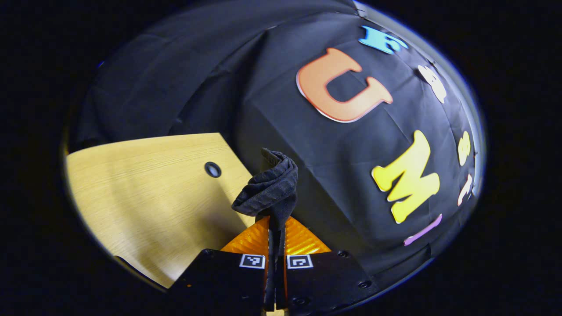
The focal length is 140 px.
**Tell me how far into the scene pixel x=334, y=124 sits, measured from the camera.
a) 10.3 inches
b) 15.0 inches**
b

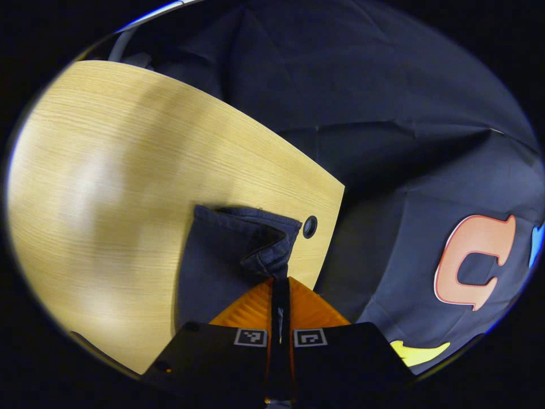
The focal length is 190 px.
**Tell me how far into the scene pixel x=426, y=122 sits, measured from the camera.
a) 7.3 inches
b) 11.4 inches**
b

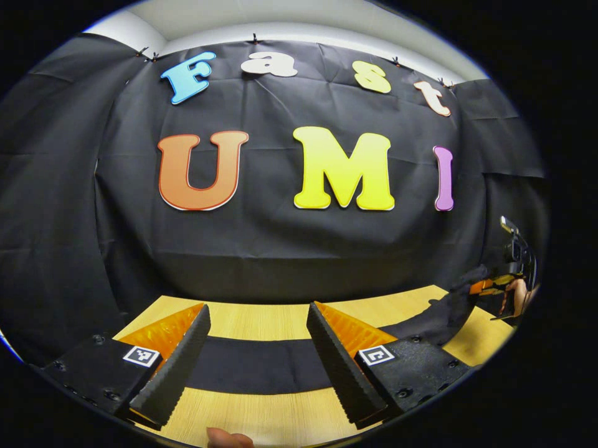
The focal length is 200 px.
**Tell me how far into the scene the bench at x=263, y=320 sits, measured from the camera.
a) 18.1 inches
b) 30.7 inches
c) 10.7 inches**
a

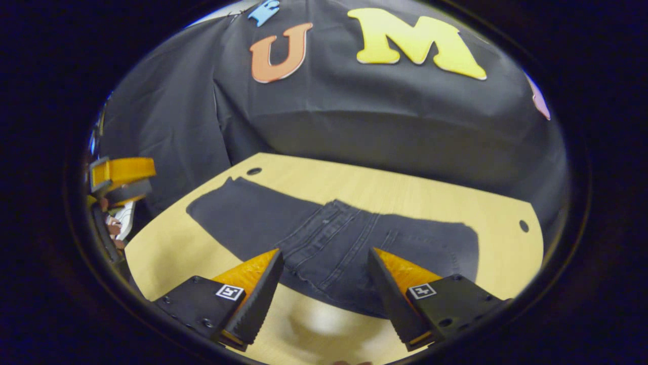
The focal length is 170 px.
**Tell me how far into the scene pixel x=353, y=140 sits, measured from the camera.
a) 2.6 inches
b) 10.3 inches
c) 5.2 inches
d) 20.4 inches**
d

